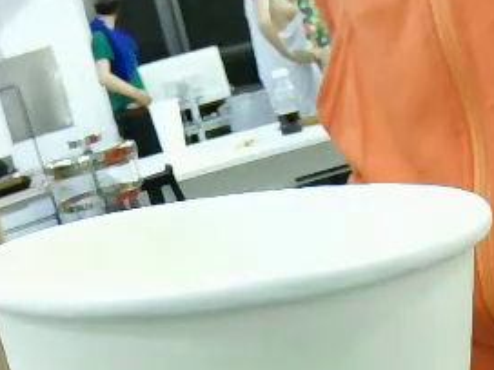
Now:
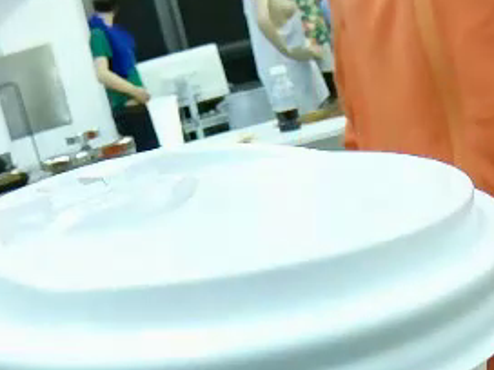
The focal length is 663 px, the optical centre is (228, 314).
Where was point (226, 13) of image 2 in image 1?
[227, 16]
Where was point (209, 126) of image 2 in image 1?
[211, 128]
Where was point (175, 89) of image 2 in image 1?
[176, 92]
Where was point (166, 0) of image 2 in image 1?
[167, 3]
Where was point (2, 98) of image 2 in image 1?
[4, 101]
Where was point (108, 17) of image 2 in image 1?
[109, 19]
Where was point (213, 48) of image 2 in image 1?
[214, 50]
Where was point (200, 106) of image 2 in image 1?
[202, 108]
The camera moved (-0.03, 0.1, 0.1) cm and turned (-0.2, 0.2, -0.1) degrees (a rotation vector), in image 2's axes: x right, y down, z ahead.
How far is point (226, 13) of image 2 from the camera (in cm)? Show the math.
Same point in image 1: (227, 16)
Lens distortion: too large to triangulate
Estimated depth ≈ 623.0 cm
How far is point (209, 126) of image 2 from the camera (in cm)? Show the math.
Same point in image 1: (211, 128)
Lens distortion: too large to triangulate
Estimated depth ≈ 548.4 cm
